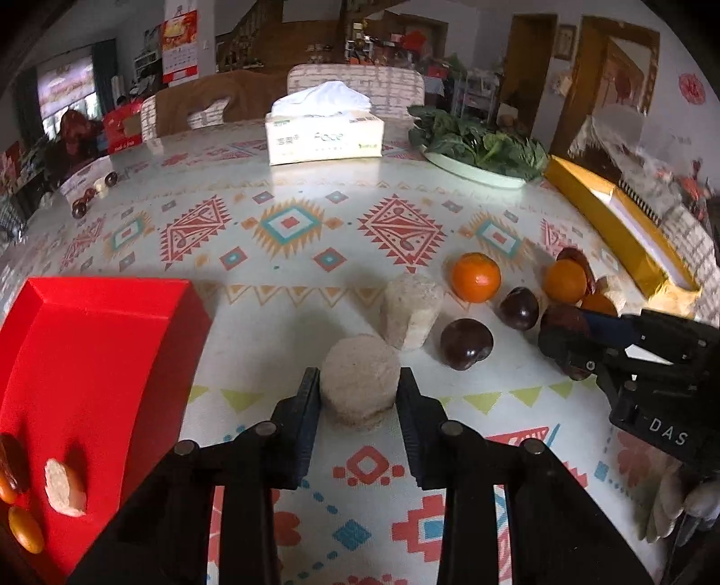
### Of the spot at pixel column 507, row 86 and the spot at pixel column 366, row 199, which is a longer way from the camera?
spot at pixel column 507, row 86

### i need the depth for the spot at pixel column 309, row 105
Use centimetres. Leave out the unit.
27.1

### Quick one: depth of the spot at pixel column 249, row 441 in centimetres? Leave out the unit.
7.1

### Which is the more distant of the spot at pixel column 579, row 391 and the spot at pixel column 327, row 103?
spot at pixel column 327, row 103

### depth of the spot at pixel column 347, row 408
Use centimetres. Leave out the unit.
9.6

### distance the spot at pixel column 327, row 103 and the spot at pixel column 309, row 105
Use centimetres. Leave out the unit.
2.3

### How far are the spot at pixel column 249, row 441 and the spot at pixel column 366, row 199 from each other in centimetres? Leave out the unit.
22.7

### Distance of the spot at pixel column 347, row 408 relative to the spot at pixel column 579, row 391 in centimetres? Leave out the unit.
15.1

